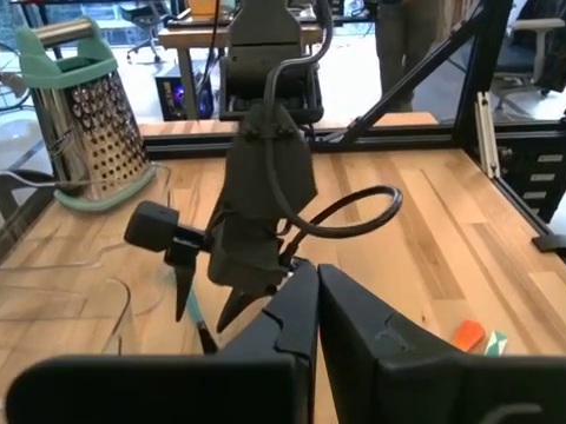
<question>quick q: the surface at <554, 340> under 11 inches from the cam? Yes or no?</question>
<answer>No.</answer>
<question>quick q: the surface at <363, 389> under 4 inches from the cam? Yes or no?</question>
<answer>Yes.</answer>
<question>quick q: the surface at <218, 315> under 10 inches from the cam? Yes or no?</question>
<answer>No.</answer>
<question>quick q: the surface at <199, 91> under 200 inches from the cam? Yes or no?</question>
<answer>Yes.</answer>
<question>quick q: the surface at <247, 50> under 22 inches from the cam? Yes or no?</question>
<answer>Yes.</answer>
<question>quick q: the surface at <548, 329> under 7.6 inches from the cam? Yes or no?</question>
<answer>No.</answer>
